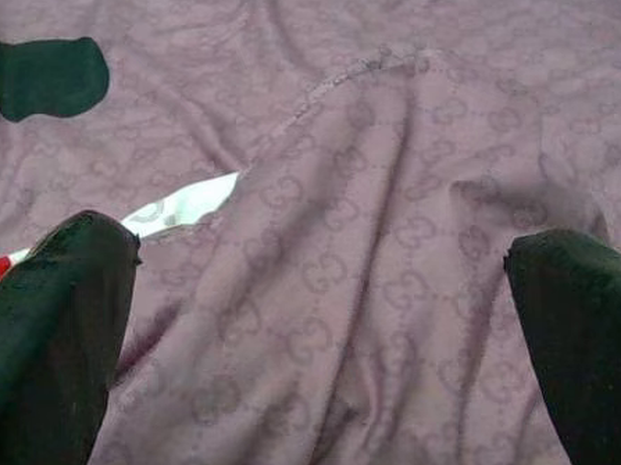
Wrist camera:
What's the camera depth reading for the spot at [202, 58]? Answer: Approximately 0.389 m
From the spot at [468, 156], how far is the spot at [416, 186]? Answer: Approximately 0.032 m
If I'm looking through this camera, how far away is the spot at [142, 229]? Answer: Approximately 0.228 m
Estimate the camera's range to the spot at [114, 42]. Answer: Approximately 0.403 m
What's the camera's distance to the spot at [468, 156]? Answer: Approximately 0.249 m
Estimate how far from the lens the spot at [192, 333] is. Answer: Approximately 0.182 m
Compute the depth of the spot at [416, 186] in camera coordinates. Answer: Approximately 0.236 m
